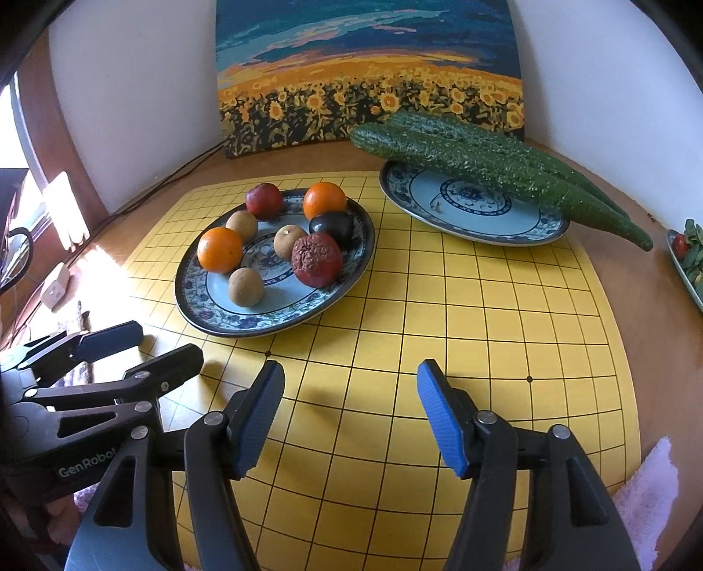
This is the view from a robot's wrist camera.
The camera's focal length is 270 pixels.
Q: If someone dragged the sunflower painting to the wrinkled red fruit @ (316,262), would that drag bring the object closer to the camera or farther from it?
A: closer
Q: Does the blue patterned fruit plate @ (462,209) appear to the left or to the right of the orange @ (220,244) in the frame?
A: right
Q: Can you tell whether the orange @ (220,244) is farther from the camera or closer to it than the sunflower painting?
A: closer
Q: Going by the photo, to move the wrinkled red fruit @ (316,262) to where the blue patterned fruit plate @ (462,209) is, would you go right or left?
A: right
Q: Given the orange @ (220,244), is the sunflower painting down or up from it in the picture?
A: up
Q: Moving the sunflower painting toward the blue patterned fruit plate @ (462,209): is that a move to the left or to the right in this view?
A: right
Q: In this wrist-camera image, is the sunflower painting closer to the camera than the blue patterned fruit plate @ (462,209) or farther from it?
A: farther
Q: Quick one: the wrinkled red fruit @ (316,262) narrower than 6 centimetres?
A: yes
